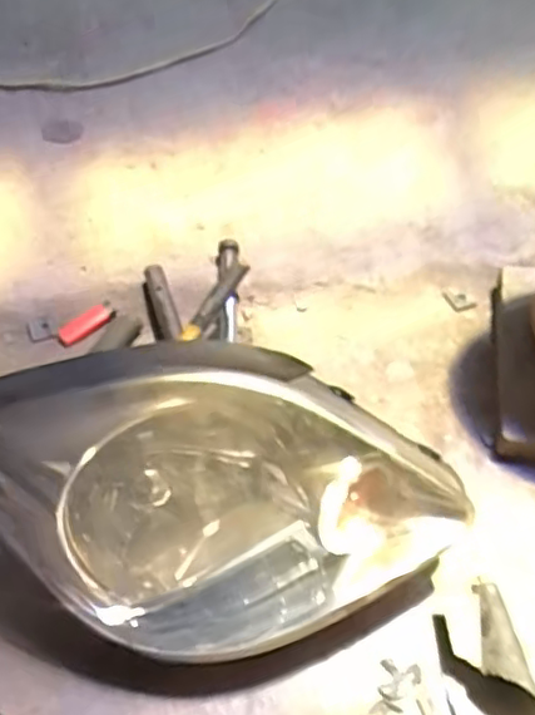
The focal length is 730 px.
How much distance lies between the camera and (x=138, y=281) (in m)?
0.96

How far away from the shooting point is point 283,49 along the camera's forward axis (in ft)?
3.84

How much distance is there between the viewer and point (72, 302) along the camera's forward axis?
0.93m

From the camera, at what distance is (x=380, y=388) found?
2.864ft

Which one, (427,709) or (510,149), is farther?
(510,149)

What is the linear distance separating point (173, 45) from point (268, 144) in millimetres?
236

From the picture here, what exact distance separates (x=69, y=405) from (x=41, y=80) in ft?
2.24

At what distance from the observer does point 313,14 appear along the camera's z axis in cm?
121.0

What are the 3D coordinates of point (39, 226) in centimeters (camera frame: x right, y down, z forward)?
(-30.2, -17.3, 96.7)

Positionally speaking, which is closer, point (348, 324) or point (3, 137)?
point (348, 324)

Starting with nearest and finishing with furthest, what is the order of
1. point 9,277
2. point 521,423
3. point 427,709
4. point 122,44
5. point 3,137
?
point 427,709 < point 521,423 < point 9,277 < point 3,137 < point 122,44

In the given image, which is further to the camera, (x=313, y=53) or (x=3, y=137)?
(x=313, y=53)

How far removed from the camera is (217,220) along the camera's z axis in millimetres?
1001

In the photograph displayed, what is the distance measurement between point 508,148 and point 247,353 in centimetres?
70.9

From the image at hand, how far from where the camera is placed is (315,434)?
0.65 metres

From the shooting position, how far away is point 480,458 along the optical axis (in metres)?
0.80

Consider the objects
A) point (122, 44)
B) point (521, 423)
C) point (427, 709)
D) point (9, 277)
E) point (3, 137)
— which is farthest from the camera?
point (122, 44)

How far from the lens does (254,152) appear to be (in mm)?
1078

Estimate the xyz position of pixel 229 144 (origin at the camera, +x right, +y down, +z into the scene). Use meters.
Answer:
(-0.056, -0.308, 1.086)

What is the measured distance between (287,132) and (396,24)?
0.31 metres

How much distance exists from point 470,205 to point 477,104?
0.625 feet

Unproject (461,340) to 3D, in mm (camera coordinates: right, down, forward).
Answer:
(241, -20, 926)

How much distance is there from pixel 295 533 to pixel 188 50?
32.77 inches
